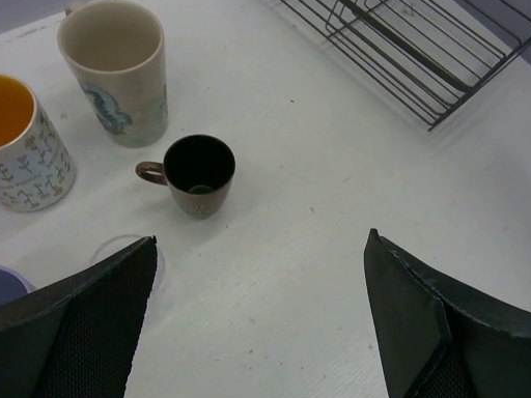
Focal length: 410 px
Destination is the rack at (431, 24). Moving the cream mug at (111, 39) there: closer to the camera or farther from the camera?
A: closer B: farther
B
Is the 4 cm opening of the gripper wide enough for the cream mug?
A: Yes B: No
B
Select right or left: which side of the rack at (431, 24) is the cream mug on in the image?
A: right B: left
B
